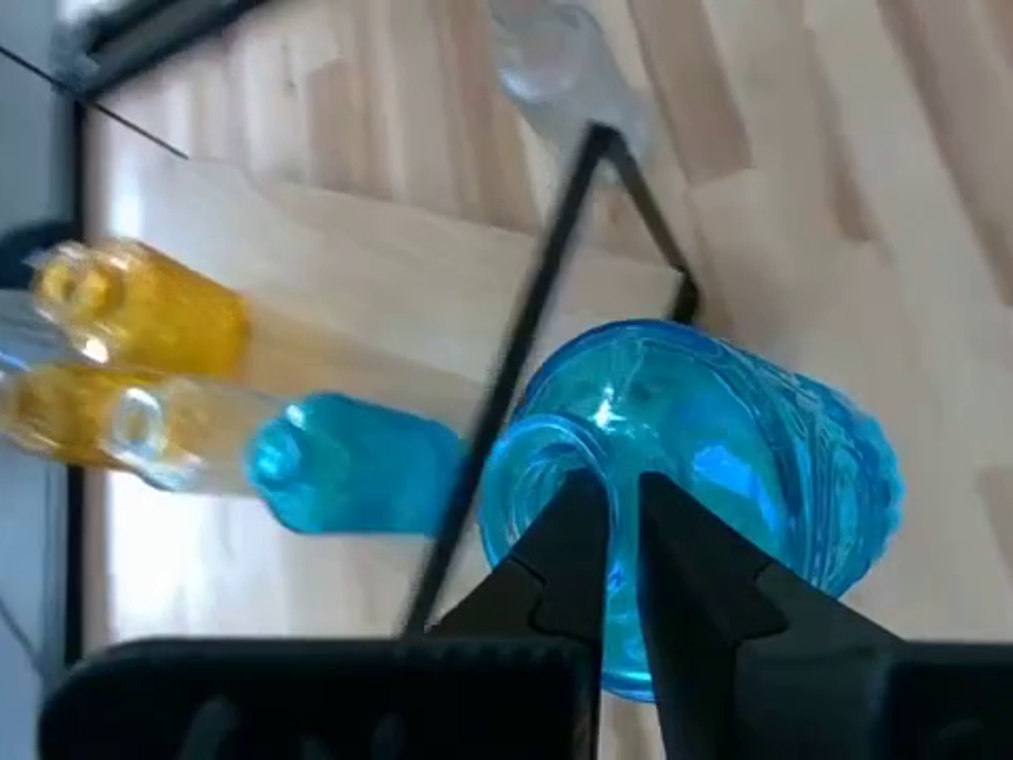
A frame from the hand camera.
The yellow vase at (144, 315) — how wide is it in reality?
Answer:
Somewhere near 66 millimeters.
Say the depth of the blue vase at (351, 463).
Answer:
Its depth is about 283 millimeters.
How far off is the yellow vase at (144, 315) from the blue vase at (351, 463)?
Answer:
Around 180 millimeters.
